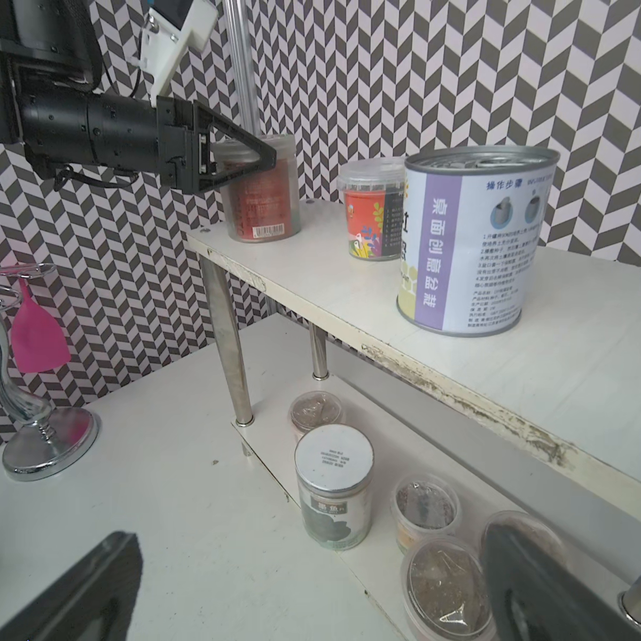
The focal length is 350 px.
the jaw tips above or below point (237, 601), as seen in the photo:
above
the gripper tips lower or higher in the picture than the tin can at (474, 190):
lower
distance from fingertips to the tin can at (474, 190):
16.2 centimetres
